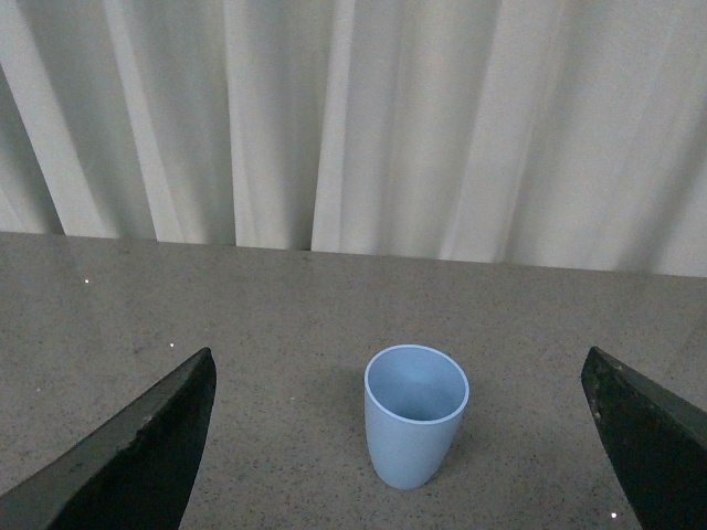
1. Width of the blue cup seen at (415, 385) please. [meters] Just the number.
0.070
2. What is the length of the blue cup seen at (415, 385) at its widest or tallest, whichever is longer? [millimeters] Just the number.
113
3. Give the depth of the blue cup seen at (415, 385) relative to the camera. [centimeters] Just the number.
37.7
